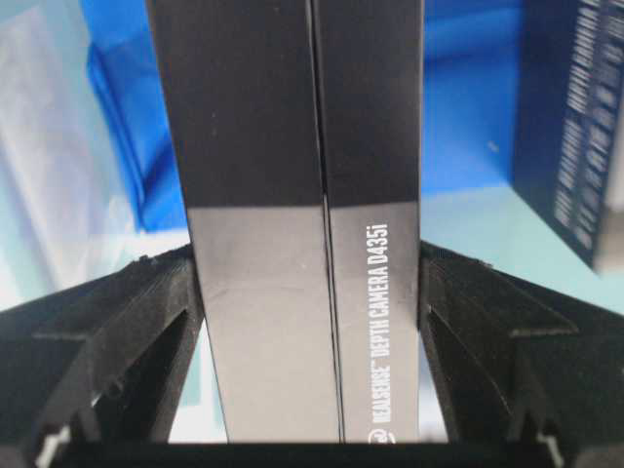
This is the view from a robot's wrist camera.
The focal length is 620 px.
**So how far is the surface at (459, 389) from the surface at (387, 216)?**
~4.0 cm

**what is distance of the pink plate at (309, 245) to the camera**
Not in the image

**What's the as-the-crow-flies distance from the surface at (403, 387) to the box at (303, 195)?**
~5.9 cm

**Kindly provide the distance between the surface at (398, 299) and the surface at (606, 400).**
~6.6 cm

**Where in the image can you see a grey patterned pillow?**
Not found

